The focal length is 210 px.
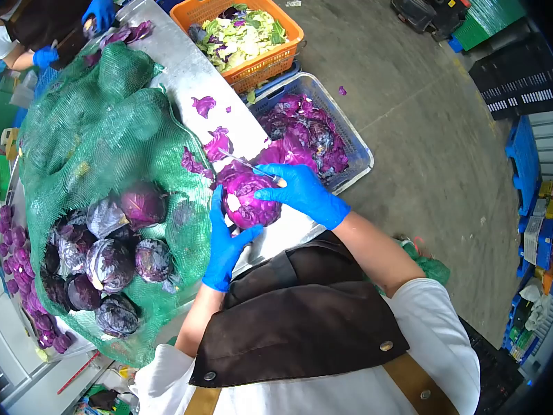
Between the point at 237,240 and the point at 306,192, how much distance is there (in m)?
0.143

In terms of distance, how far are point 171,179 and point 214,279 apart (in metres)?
0.260

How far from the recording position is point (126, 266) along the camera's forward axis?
1.242 ft

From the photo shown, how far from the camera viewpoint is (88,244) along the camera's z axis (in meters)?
0.368

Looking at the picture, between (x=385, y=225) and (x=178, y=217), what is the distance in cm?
126.8

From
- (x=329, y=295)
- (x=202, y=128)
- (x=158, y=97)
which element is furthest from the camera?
(x=202, y=128)

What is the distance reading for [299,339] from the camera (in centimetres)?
19.9

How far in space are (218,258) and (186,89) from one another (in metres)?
0.456

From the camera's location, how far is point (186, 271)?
473 mm

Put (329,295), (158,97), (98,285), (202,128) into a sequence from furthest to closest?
(202,128) > (158,97) > (98,285) > (329,295)

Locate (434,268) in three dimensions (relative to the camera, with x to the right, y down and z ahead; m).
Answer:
(0.835, 0.322, 0.858)

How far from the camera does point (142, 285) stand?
0.507m

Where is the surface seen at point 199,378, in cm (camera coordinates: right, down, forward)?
(-8.1, 19.1, 16.6)

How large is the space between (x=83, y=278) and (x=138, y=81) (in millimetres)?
597

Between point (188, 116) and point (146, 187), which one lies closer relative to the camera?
point (146, 187)

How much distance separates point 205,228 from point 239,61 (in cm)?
71.4

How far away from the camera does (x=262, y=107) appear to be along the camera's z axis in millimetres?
1029

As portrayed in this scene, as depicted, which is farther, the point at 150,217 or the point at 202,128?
the point at 202,128

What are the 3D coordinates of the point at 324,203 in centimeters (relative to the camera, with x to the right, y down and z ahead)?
(8.2, -0.6, 35.6)

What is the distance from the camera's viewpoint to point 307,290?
280 millimetres

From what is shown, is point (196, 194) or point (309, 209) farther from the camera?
point (196, 194)

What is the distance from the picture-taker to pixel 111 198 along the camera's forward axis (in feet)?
1.395

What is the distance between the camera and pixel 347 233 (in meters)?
0.346
